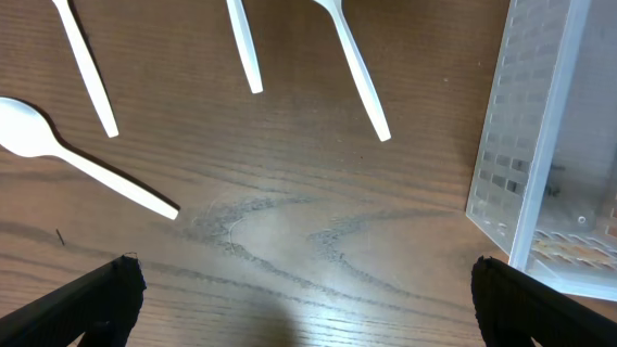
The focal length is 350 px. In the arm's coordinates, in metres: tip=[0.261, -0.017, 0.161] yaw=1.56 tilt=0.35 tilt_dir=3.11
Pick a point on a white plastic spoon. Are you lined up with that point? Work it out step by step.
White plastic spoon: pixel (16, 125)
Spot straight below the gripper: (299, 173)
Gap right in the image ~ -0.214 m
Gap up in the image ~ 0.034 m
Image right, in the arm's axes = (cos(yaw), sin(yaw)) = (cos(1.56), sin(1.56)) = (0.011, 1.000)
Image up, in the arm's axes = (-sin(yaw), cos(yaw)) = (-1.000, 0.011)
Move = gap right * image right + gap up * image up = -0.214 * (0.011, 1.000) + 0.034 * (-1.000, 0.011) = (-0.036, -0.214) m
Goal = tip + move = (0.261, -0.017) + (-0.036, -0.214) = (0.225, -0.231) m
Distance to move = sqrt((-0.036)**2 + (-0.214)**2) = 0.217 m
Lined up (within 0.02 m)? 0.217 >= 0.02, so no
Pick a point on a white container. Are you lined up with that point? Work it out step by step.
White container: pixel (557, 202)
Spot straight below the gripper: (299, 173)
Gap right in the image ~ 0.199 m
Gap up in the image ~ -0.019 m
Image right, in the arm's axes = (cos(yaw), sin(yaw)) = (cos(1.56), sin(1.56)) = (0.011, 1.000)
Image up, in the arm's axes = (-sin(yaw), cos(yaw)) = (-1.000, 0.011)
Move = gap right * image right + gap up * image up = 0.199 * (0.011, 1.000) + (-0.019) * (-1.000, 0.011) = (0.021, 0.199) m
Goal = tip + move = (0.261, -0.017) + (0.021, 0.199) = (0.282, 0.182) m
Distance to move = sqrt(0.021**2 + 0.199**2) = 0.200 m
Lined up (within 0.02 m)? 0.200 >= 0.02, so no
